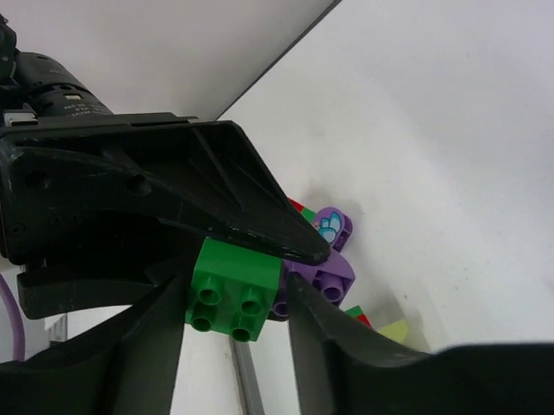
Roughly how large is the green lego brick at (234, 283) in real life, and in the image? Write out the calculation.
Physical size: about 3.5 cm
Opposite edges: (222, 332), (244, 248)
Size in the image = sqrt((244 - 222)^2 + (332 - 248)^2) = 87 px
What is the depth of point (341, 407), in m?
0.063
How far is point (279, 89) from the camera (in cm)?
62.1
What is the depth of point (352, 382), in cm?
5.6
